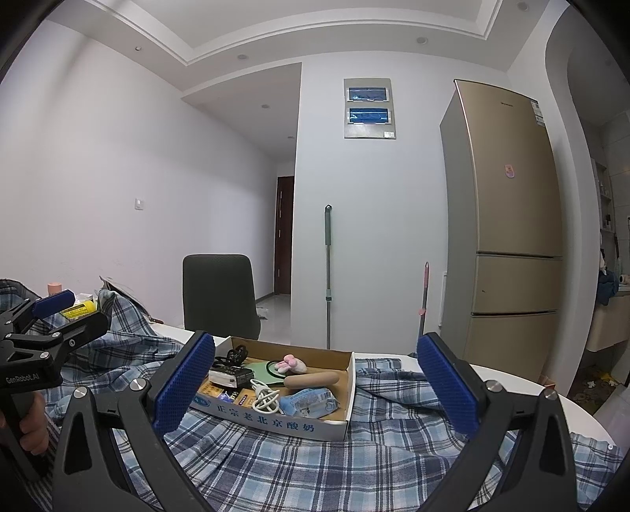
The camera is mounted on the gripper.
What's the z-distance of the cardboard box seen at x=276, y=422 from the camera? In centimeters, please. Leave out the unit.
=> 23.7
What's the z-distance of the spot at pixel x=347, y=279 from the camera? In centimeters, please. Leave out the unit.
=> 144.3
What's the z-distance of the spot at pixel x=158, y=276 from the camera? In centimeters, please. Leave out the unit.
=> 183.2
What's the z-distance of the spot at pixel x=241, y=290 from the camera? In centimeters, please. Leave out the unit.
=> 116.4
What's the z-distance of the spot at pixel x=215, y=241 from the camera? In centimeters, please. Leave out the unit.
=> 268.0
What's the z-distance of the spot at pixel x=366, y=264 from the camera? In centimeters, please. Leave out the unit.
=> 140.9
